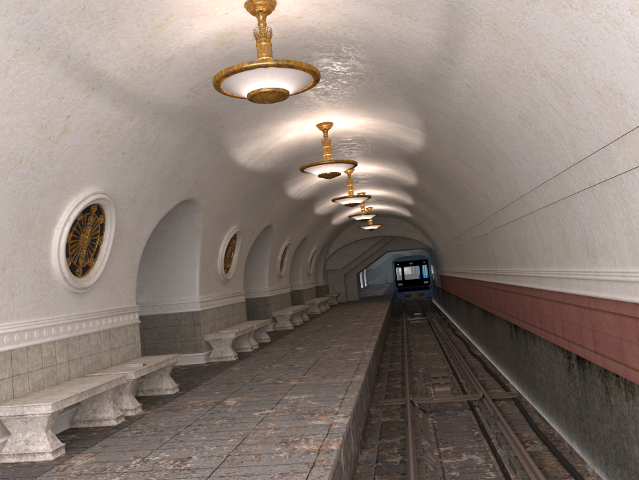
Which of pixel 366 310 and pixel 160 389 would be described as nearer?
pixel 160 389

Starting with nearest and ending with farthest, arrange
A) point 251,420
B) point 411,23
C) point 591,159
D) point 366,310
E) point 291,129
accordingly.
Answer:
point 591,159, point 411,23, point 251,420, point 291,129, point 366,310

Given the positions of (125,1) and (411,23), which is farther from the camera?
(411,23)

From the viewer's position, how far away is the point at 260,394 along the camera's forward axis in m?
7.66

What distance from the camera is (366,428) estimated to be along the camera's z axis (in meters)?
9.58

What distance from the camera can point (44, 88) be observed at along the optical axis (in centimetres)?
531

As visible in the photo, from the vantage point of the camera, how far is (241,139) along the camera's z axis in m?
9.72

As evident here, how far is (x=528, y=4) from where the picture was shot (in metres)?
4.20

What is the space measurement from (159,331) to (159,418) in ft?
15.9

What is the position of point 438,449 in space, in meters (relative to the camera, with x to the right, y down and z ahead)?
(1.65, 2.92, 8.53)

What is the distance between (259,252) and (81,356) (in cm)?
1021

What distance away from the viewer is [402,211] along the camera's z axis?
24.8 meters

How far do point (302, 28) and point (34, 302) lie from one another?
398 centimetres

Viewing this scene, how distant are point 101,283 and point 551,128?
554 centimetres

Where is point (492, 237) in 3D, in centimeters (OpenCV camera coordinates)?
(321, -5, 1139)

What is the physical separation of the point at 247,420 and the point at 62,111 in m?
3.53

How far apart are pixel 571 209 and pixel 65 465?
5227 mm

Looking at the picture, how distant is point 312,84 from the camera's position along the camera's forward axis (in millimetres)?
5853

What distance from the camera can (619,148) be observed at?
4.43 m

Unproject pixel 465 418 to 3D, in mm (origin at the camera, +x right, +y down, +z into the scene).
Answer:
(2413, 2944, 10145)

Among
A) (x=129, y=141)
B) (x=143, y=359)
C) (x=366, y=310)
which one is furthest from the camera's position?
(x=366, y=310)

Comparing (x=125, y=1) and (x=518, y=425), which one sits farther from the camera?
(x=518, y=425)

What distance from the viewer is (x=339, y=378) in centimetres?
836
